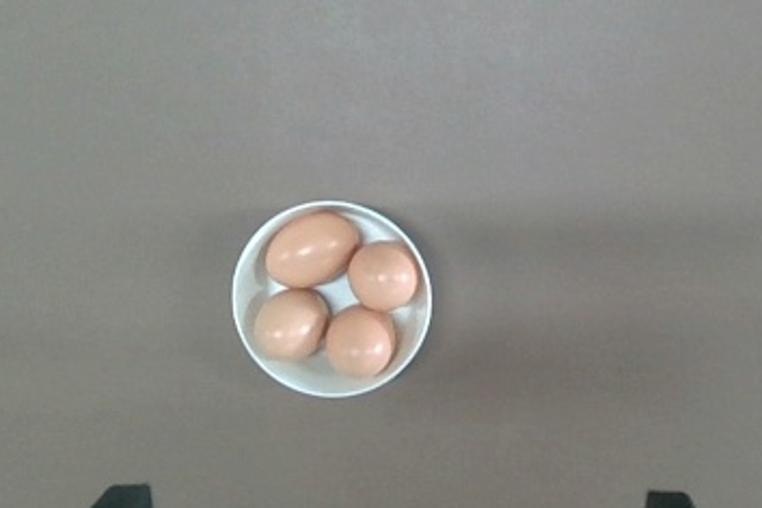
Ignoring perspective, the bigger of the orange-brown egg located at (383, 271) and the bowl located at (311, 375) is the bowl.
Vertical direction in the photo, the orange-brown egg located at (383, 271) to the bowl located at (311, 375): down.
